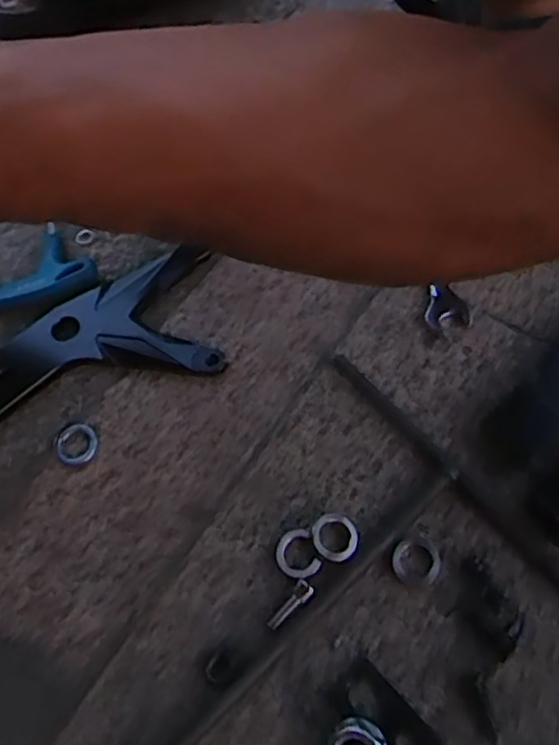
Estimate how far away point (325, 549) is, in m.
0.332
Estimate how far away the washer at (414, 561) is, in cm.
32.8
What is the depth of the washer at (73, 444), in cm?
36.9
